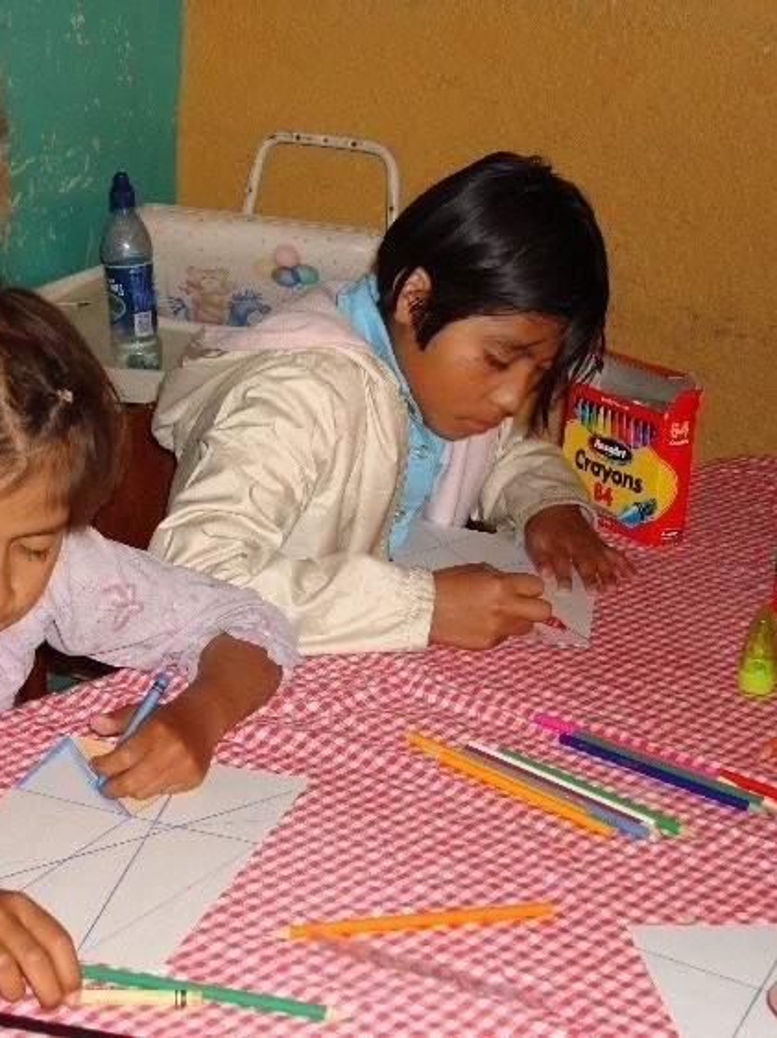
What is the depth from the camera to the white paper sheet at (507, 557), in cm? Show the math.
Opposite edges: (413, 527), (592, 626)
True span across the view: about 25.2 cm
Span in the image = sqrt((592 - 413)^2 + (626 - 527)^2) = 205 px
Focal length: about 1560 px
Distance from the camera = focal length * true span / span in the image = 1560 * 25.2 / 205 = 191.8 cm
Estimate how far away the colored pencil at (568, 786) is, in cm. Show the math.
Opposite edges: (471, 742), (681, 833)
True span across the view: about 19.4 cm
Span in the image = sqrt((681 - 471)^2 + (833 - 742)^2) = 229 px
Distance from the camera = focal length * true span / span in the image = 1560 * 19.4 / 229 = 132.2 cm
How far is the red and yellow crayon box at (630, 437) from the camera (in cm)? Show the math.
Opposite edges: (632, 358), (632, 540)
True span across the view: about 23.2 cm
Span in the image = 540 - 358 = 182 px
Distance from the camera = focal length * true span / span in the image = 1560 * 23.2 / 182 = 198.9 cm
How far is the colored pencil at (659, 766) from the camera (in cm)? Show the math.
Opposite edges: (558, 732), (760, 806)
True span across the view: about 18.8 cm
Span in the image = sqrt((760 - 558)^2 + (806 - 732)^2) = 215 px
Distance from the camera = focal length * true span / span in the image = 1560 * 18.8 / 215 = 136.4 cm
